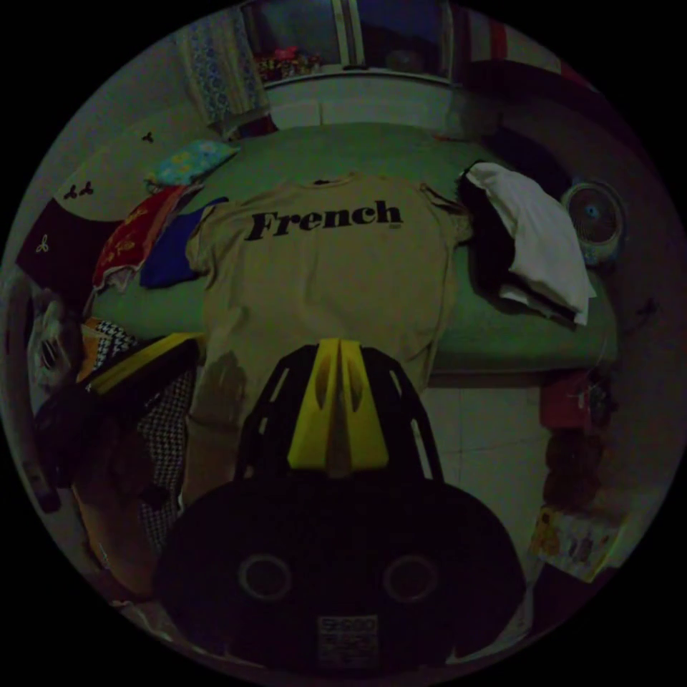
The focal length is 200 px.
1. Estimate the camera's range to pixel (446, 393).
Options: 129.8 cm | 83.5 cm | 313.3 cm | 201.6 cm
83.5 cm
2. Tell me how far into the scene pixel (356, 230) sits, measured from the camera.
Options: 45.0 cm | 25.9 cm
45.0 cm
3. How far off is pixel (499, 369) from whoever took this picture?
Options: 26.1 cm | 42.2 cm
42.2 cm
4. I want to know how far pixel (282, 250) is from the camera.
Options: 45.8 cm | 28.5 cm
45.8 cm
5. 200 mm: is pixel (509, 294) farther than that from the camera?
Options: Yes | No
Yes
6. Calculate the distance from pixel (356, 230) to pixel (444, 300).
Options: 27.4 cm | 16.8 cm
27.4 cm
